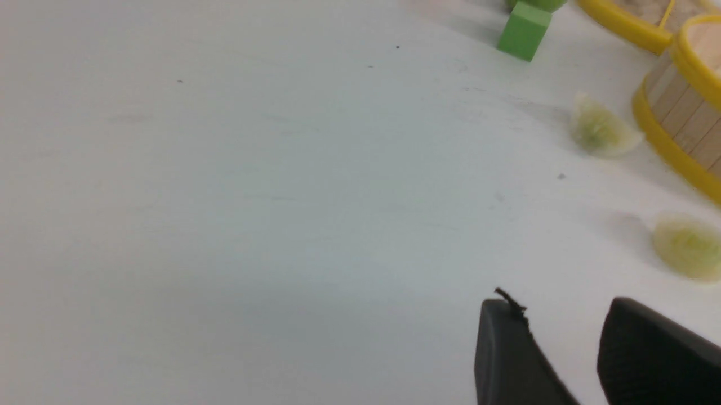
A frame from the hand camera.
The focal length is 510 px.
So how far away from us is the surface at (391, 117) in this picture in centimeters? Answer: 36.6cm.
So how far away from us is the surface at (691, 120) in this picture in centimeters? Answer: 38.7cm.
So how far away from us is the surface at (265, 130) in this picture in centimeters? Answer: 32.3cm.
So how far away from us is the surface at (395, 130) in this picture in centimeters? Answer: 35.5cm.
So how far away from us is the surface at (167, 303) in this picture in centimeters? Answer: 22.2cm.
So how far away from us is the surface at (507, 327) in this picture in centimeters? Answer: 9.7cm.
